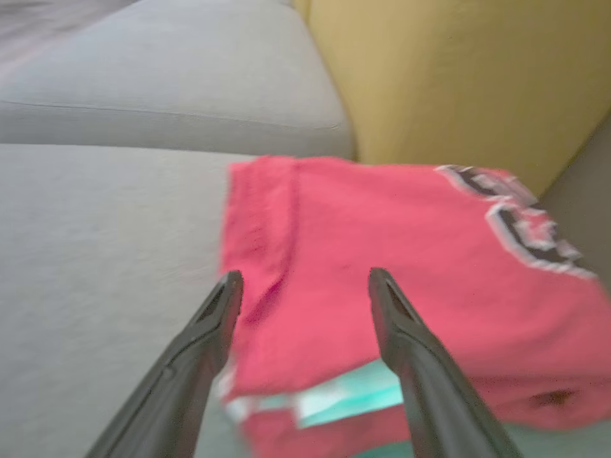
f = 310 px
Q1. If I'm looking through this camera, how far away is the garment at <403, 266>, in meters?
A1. 0.154

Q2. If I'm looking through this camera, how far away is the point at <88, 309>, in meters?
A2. 0.152

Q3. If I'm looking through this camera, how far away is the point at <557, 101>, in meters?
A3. 0.419

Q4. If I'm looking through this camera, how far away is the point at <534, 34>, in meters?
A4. 0.366

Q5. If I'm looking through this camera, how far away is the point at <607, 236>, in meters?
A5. 0.428

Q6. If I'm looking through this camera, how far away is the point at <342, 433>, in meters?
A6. 0.118

